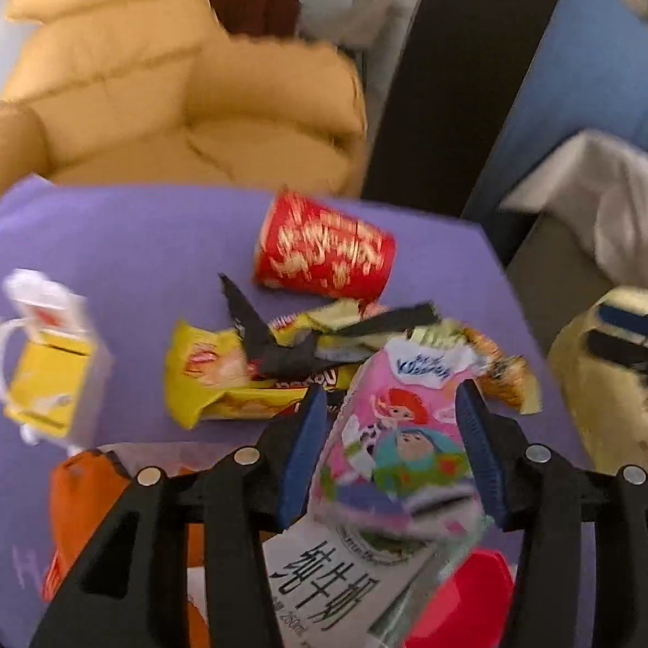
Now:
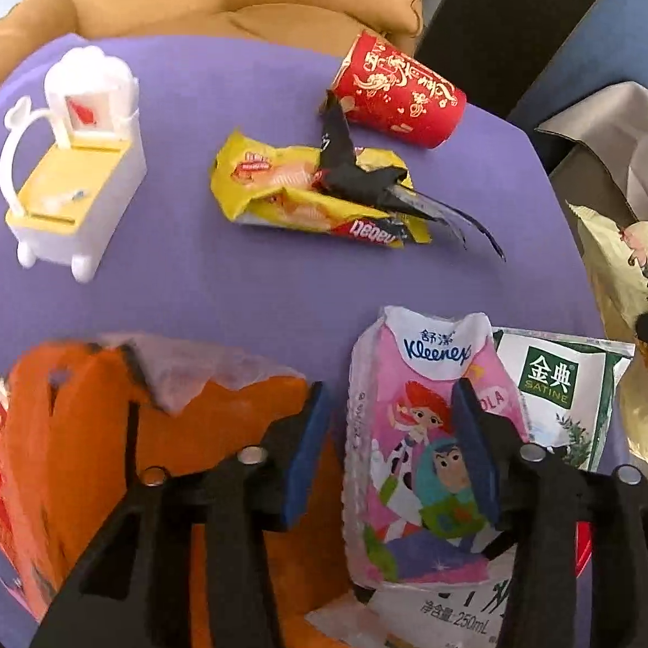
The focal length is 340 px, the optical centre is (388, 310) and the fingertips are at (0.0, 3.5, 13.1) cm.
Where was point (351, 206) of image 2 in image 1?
[290, 391]
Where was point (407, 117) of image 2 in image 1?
[332, 288]
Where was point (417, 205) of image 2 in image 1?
[342, 356]
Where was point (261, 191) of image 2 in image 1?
[210, 397]
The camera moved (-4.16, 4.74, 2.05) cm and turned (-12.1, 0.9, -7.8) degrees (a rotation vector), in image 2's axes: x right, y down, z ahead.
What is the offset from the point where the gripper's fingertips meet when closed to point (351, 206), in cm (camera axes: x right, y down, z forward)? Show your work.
In image 1: (290, 391)
Lens distortion: too large to triangulate
Estimated depth ~ 14.5 cm
Right of the camera ~ -1.6 cm
Down from the camera ~ -4.6 cm
From the fingertips = (right, down, depth) - fingertips = (-1.6, -4.6, 14.5) - (0.0, 3.5, 13.1) = (-1.6, -8.1, 1.4) cm
Would the fingertips close on that exact spot? no
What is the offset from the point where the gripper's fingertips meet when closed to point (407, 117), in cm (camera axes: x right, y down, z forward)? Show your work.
In image 1: (332, 288)
Lens distortion: too large to triangulate
Estimated depth ~ 18.5 cm
Right of the camera ~ 1.1 cm
Down from the camera ~ -11.8 cm
From the fingertips = (right, down, depth) - fingertips = (1.1, -11.8, 18.5) - (0.0, 3.5, 13.1) = (1.1, -15.3, 5.4) cm
Would the fingertips close on that exact spot? no
